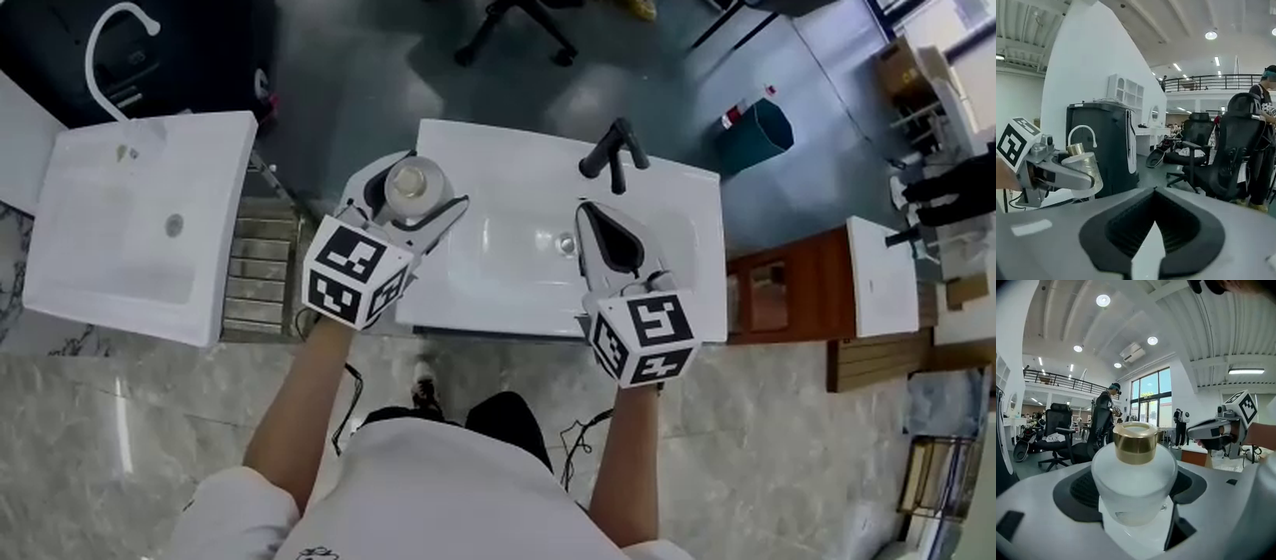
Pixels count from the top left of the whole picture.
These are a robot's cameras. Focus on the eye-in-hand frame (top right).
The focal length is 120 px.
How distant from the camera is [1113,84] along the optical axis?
226.9cm

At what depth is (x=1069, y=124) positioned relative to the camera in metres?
1.153

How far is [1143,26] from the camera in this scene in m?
4.046

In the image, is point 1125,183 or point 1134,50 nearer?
point 1125,183

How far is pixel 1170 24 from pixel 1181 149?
231.18 inches

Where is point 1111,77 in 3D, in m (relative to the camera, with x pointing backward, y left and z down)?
(-2.290, 0.551, -1.290)

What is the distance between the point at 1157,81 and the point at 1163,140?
2251mm

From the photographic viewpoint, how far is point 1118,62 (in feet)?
7.589

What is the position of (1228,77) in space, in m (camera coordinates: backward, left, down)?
(-3.953, -4.222, -2.861)

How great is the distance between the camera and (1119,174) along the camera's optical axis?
1.162 m

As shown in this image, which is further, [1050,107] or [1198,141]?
[1198,141]

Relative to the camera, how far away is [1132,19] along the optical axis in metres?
3.686

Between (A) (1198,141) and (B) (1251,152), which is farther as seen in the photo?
(A) (1198,141)

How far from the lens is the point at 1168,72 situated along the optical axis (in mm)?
5799

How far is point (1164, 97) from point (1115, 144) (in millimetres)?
3568

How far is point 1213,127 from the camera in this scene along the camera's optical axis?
1.477m

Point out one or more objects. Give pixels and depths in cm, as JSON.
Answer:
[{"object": "bottle", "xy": [1083, 162], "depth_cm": 20.5}]

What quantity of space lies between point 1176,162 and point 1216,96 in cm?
461.8
